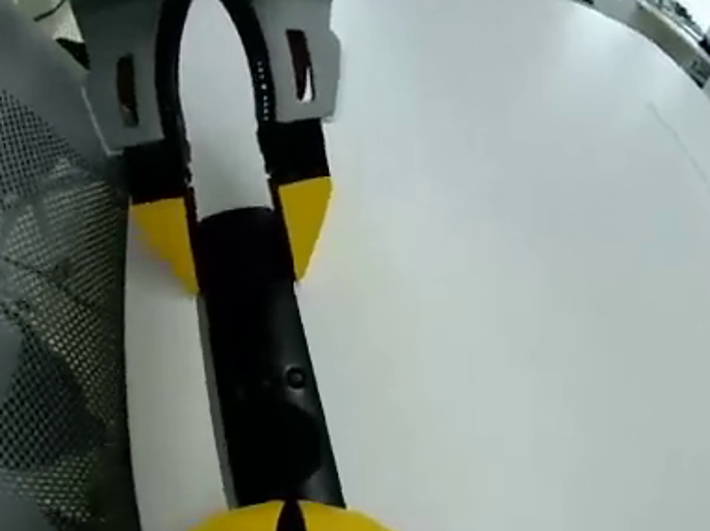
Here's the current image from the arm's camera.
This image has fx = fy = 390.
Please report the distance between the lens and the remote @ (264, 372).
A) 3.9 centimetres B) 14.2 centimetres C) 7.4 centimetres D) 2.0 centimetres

B) 14.2 centimetres

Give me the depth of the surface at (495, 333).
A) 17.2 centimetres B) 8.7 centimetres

A) 17.2 centimetres

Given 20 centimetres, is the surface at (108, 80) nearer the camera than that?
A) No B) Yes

B) Yes

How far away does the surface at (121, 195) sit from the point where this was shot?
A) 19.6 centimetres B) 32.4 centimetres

A) 19.6 centimetres

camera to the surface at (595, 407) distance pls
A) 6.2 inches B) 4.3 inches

A) 6.2 inches

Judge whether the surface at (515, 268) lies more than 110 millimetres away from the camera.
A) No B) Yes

B) Yes

